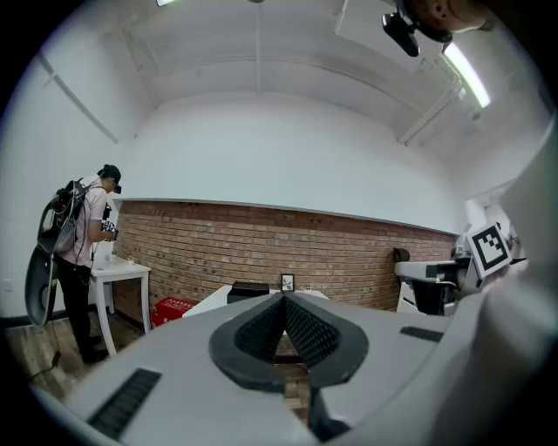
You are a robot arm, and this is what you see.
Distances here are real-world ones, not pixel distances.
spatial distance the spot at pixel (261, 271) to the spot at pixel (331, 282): 62.2 cm
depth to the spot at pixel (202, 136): 111.7 cm
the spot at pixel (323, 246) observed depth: 113.3 cm
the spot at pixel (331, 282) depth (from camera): 106.8 cm
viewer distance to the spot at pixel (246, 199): 101.6 cm
